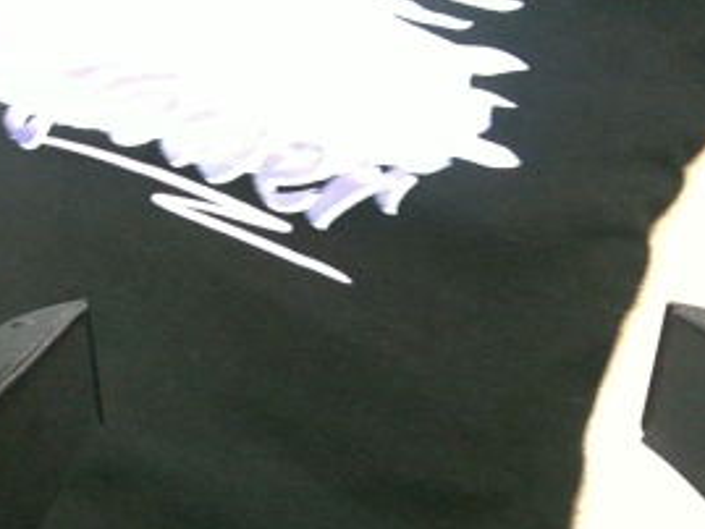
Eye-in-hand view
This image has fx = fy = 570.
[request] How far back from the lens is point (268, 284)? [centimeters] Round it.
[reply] 14 cm
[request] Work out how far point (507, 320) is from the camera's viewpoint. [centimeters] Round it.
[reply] 13 cm
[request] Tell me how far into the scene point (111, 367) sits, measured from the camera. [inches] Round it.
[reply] 5 in
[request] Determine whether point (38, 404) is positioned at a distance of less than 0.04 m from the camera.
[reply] No
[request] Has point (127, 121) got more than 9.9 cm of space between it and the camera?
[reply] Yes
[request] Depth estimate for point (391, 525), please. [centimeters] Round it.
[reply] 11 cm
